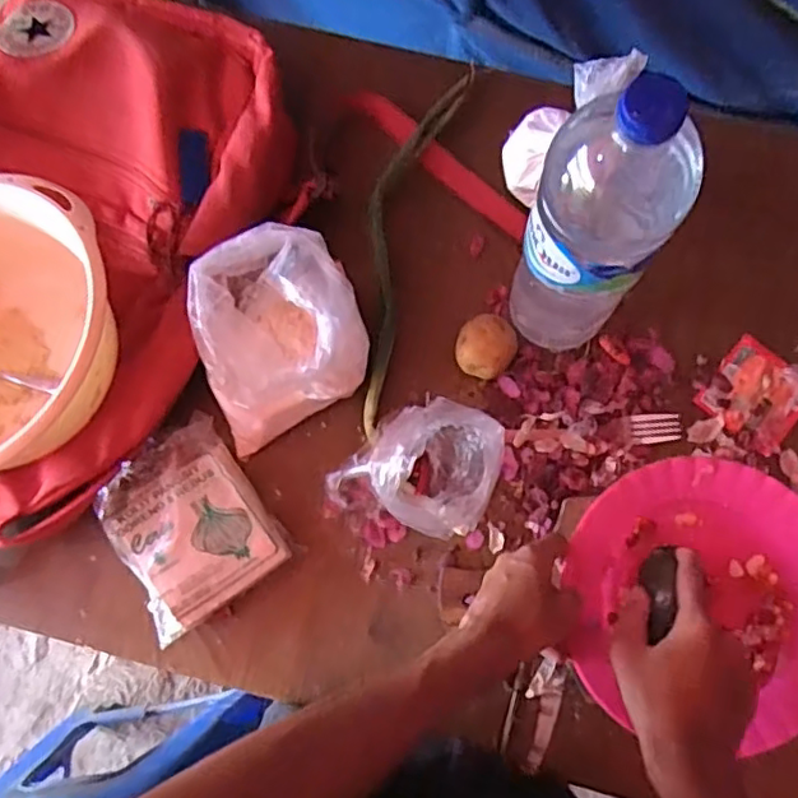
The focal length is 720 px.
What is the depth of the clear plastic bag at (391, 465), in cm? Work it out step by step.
Opposite edges: (326, 475), (477, 526)
Actual size ≈ 12.5 cm
Apparent size = √((477 − 326)² + (526 − 475)²) = 159 px
Distance = focal length × actual size / apparent size = 720 × 12.5 / 159 = 56.6 cm
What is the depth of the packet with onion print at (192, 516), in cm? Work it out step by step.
Opposite edges: (136, 456), (229, 602)
Actual size ≈ 14.1 cm
Apparent size = √((229 − 136)² + (602 − 456)²) = 173 px
Distance = focal length × actual size / apparent size = 720 × 14.1 / 173 = 58.7 cm
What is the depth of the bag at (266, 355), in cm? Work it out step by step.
Opposite edges: (239, 234), (312, 414)
Actual size ≈ 15.4 cm
Apparent size = √((312 − 239)² + (414 − 234)²) = 194 px
Distance = focal length × actual size / apparent size = 720 × 15.4 / 194 = 57.2 cm
